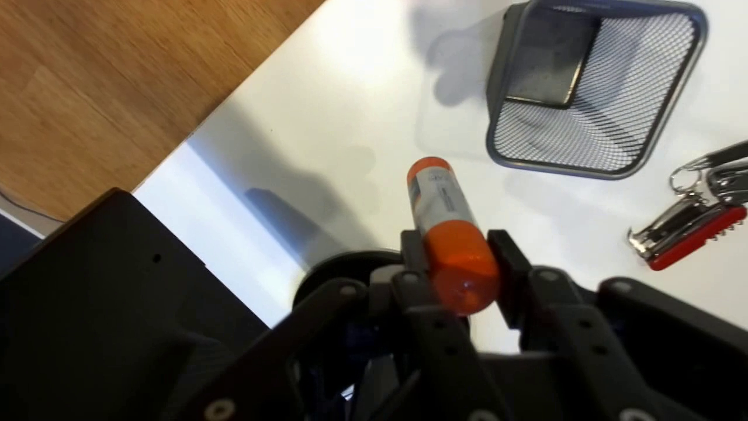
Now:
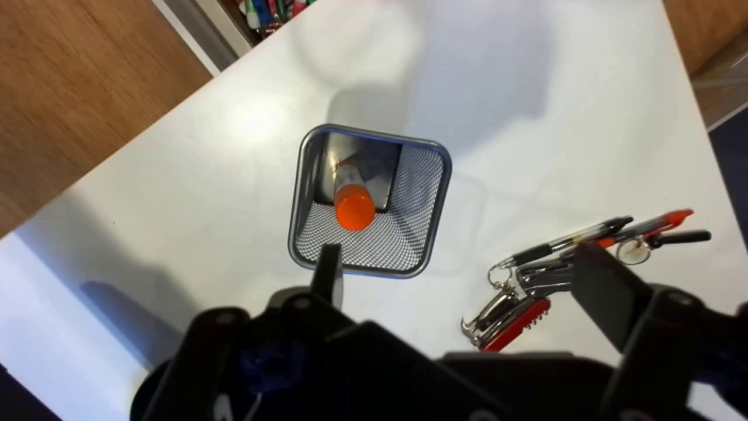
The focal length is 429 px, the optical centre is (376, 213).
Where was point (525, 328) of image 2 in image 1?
[709, 240]
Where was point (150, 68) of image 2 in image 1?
out of view
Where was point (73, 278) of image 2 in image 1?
[238, 185]
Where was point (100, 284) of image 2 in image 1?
[262, 191]
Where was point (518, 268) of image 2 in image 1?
[711, 170]
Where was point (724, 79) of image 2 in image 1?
out of view
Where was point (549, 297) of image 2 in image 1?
[745, 205]
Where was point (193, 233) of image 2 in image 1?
[346, 138]
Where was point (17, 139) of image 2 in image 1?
[150, 64]
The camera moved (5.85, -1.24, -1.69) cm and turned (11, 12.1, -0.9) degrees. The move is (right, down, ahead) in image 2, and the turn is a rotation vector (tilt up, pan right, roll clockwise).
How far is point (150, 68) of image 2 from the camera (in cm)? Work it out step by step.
Same point in image 1: out of view, so can't triangulate
Depth ≈ 100.3 cm
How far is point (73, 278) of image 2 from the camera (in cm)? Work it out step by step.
Same point in image 1: (238, 185)
Lens distortion: small
Without the rotation = (238, 185) rotated by (-11, -12.1, 0.9) degrees = (127, 266)
Shift in x = 127 - 73 = 54 px
Pixels from centre = 127 - 376 = -249 px
Depth = (focal length * move right - pixels from centre * move ahead) / shift = (429 * 5.85 - (-249) * (-1.69)) / 54 = (2509.65 - 420.81) / 54 = 2088.84 / 54 = 38.7 cm
